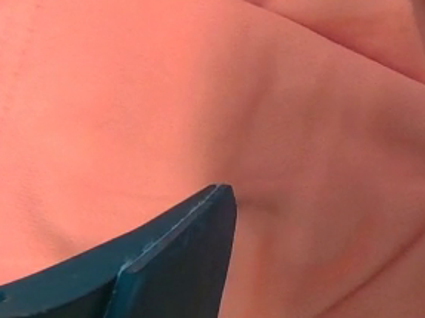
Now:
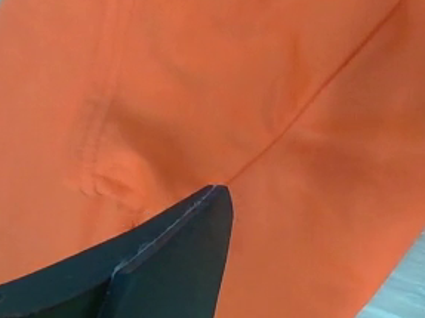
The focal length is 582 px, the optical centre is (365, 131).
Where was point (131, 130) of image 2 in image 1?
hidden
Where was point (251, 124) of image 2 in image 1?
hidden
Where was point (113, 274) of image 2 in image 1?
on the gripper
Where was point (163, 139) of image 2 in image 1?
out of view
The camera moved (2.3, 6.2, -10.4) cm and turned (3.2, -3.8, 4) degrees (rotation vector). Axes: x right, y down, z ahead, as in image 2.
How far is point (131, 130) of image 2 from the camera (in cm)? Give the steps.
Same point in image 1: hidden, so can't triangulate
Depth by eye ≈ 27.1 cm
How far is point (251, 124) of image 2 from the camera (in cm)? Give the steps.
Same point in image 1: hidden, so can't triangulate
Depth by eye ≈ 26.9 cm
